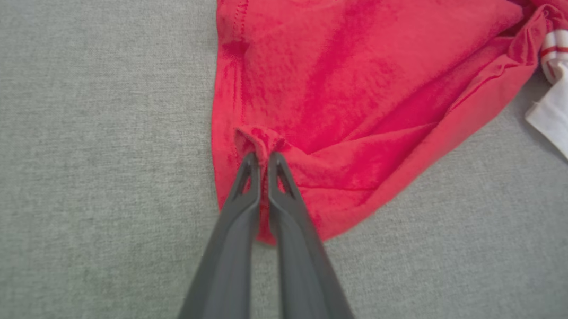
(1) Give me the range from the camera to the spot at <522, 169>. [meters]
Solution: Estimated at 0.177 meters.
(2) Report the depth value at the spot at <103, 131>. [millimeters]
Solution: It's 129 millimeters away.
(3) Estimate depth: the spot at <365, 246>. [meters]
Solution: Roughly 0.137 meters from the viewpoint.
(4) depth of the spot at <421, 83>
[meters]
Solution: About 0.155 meters from the camera.
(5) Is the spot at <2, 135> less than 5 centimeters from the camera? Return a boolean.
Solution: False
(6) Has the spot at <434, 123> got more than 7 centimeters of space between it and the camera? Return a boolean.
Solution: True
